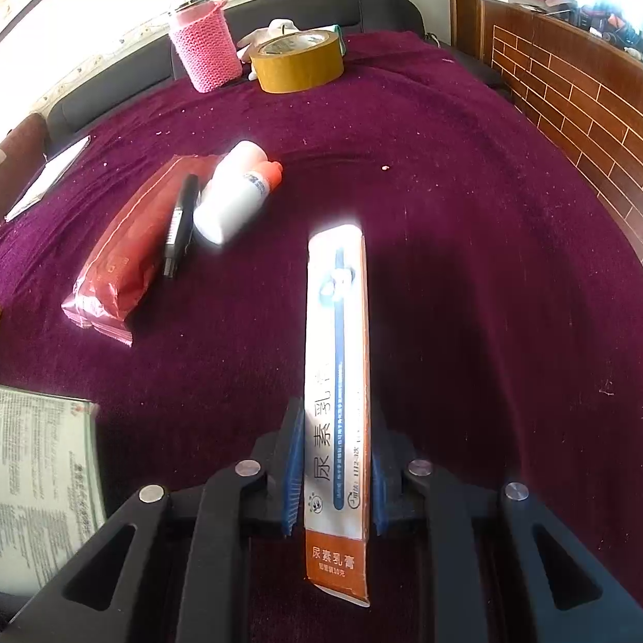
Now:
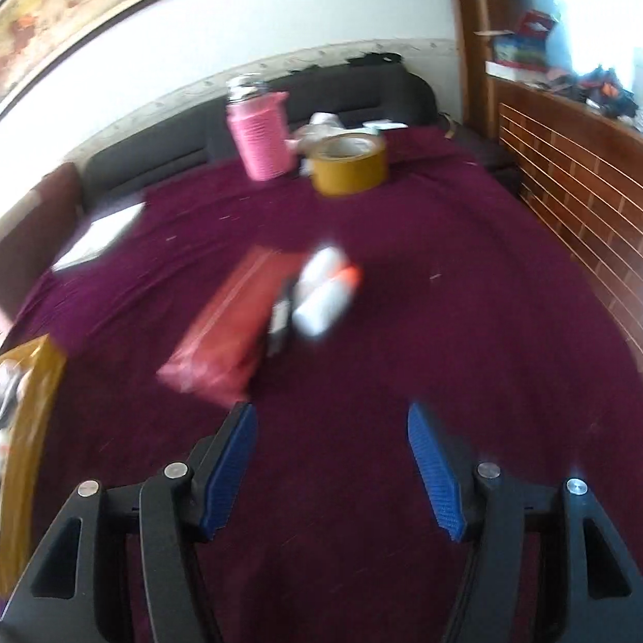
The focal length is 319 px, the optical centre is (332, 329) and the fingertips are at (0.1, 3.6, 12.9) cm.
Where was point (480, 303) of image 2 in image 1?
[445, 201]
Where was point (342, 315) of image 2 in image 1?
[252, 220]
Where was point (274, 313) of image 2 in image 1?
[173, 223]
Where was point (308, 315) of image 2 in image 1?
[206, 221]
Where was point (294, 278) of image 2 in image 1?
[203, 181]
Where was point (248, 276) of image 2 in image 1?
[154, 185]
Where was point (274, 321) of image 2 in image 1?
[172, 233]
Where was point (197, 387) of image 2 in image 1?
[89, 321]
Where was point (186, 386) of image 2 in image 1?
[81, 322]
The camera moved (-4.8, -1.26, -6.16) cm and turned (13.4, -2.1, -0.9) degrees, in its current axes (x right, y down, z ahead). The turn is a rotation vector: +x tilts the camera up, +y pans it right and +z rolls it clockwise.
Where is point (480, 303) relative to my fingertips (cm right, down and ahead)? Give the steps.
In image 1: (445, 201)
Lens distortion: too large to triangulate
Estimated depth ≈ 24.0 cm
Right of the camera ≈ 12.1 cm
Down from the camera ≈ -2.0 cm
From the fingertips = (right, down, depth) − fingertips = (12.1, -2.0, 24.0) − (0.1, 3.6, 12.9) = (12.0, -5.6, 11.1) cm
Would closing now pinch that exact spot? no
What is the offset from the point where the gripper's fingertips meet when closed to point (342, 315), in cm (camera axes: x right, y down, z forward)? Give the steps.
In image 1: (252, 220)
Lens distortion: small
Without the rotation = (252, 220) rotated by (-13.4, 2.1, 0.9) degrees = (269, 298)
Shift in x = 269 − 342 = -73 px
Pixels from centre = 269 − 332 = -63 px
Depth = (focal length × move right − pixels from centre × move ahead) / shift = (319 × (-4.8) − (-63) × (-6.16)) / (-73) = (-1531.2 − 388.08) / (-73) = -1919.28 / (-73) = 26.3 cm
Right of the camera = (x − centre x) × depth / focal length = (342 − 332) × 26.3 / 319 = 0.8 cm
Down from the camera = (y − centre y) × depth / focal length = (315 − 329) × 26.3 / 319 = -1.2 cm
From the fingertips = (right, down, depth) − fingertips = (0.8, -1.2, 26.3) − (0.1, 3.6, 12.9) = (0.7, -4.8, 13.4) cm
Would closing now pinch that exact spot? no
